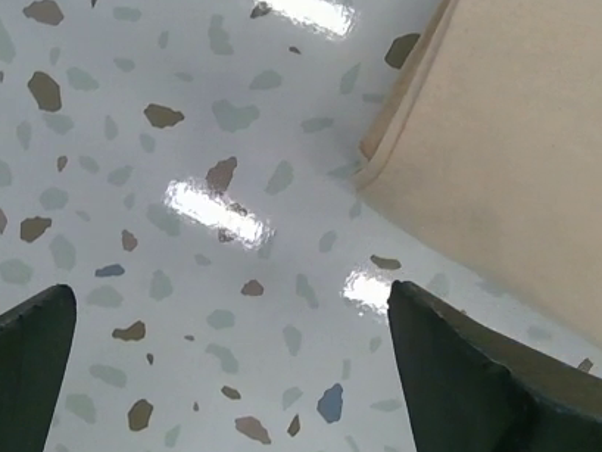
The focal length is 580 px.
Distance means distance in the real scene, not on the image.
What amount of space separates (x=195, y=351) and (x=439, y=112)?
0.545 ft

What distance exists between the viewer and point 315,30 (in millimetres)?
251

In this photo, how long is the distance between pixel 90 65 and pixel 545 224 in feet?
0.73

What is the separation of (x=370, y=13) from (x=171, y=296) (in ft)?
0.54

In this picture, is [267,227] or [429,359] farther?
[267,227]

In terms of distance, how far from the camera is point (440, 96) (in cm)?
25.1

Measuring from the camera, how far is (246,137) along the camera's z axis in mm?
266

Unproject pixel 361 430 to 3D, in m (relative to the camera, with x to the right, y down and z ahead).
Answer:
(0.029, 0.101, 0.292)

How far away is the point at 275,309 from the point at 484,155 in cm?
12.1

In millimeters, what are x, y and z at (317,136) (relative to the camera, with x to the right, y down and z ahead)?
(7, -41, 261)

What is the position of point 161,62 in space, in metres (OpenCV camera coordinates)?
(-0.066, -0.077, 0.262)

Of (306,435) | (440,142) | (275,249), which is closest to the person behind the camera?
(440,142)

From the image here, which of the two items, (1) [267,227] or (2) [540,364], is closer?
(2) [540,364]

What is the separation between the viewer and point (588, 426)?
65mm

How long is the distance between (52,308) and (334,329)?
17.2 centimetres

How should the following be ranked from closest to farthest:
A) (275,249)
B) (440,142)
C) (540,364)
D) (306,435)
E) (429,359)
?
1. (540,364)
2. (429,359)
3. (440,142)
4. (275,249)
5. (306,435)

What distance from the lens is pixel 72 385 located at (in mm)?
307

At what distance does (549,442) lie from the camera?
73mm

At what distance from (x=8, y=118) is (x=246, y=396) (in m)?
0.19

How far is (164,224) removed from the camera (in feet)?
0.92

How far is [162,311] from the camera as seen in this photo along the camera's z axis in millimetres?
291

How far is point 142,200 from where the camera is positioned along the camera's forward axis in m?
0.28
